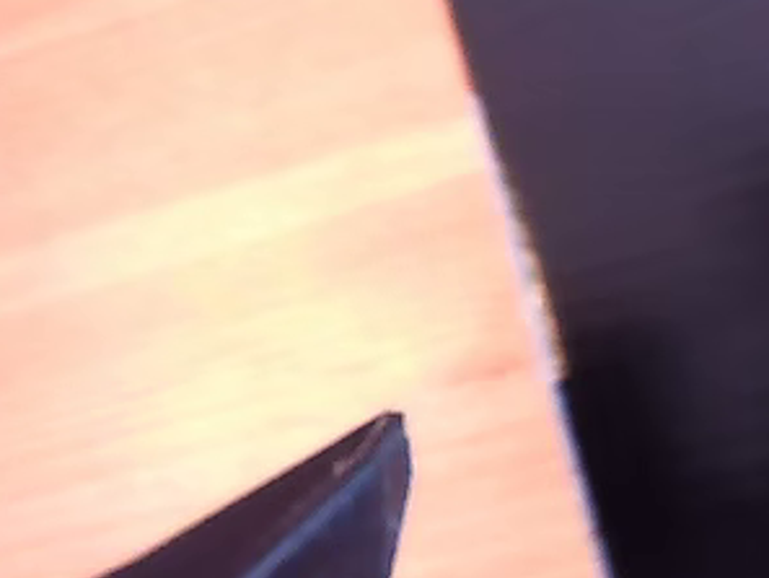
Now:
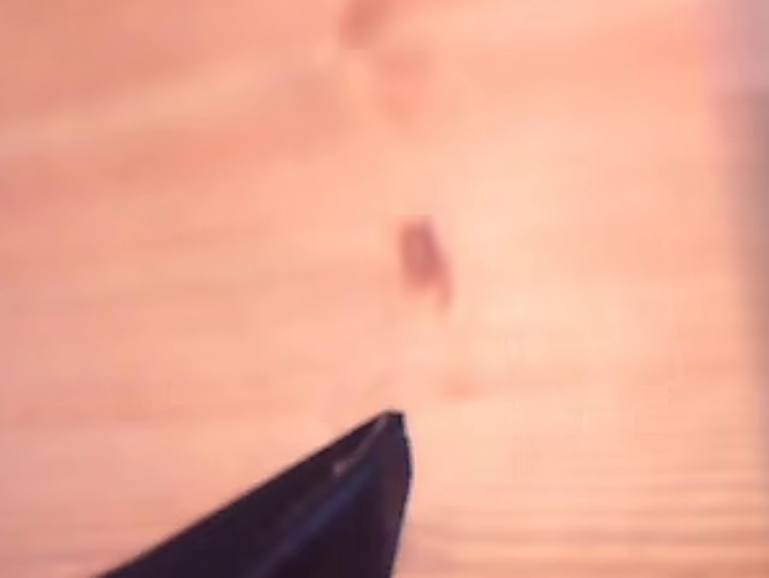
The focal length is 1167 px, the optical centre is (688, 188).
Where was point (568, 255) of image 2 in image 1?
[36, 562]
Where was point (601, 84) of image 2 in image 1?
[47, 377]
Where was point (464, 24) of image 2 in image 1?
out of view
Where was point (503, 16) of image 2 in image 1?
out of view
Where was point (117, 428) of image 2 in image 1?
out of view
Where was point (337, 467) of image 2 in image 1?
on the gripper
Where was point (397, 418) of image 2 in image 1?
on the gripper
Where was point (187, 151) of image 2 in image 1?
out of view
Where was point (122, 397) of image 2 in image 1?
out of view
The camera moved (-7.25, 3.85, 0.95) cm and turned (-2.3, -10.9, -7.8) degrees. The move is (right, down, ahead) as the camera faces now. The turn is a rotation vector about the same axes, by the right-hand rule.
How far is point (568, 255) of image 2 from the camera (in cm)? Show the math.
Match in image 1: (36, 562)
Lens distortion: small
Without the rotation = (36, 562) rotated by (2.3, 10.9, 7.8) degrees = (270, 414)
Disparity in x = 270 - 568 = -298 px
Pixels from centre = 270 - 688 = -418 px
Depth = (focal length * move right - pixels from centre * move ahead) / disparity = (1167 * (-7.25) - (-418) * 0.95) / (-298) = (-8460.75 - (-397.1)) / (-298) = -8063.65 / (-298) = 27.1 cm
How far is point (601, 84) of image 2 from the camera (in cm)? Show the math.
Match in image 1: (47, 377)
Lens distortion: small
Without the rotation = (47, 377) rotated by (2.3, 10.9, 7.8) degrees = (299, 249)
Disparity in x = 299 - 601 = -302 px
Pixels from centre = 299 - 688 = -389 px
Depth = (focal length * move right - pixels from centre * move ahead) / disparity = (1167 * (-7.25) - (-389) * 0.95) / (-302) = (-8460.75 - (-369.55)) / (-302) = -8091.2 / (-302) = 26.8 cm
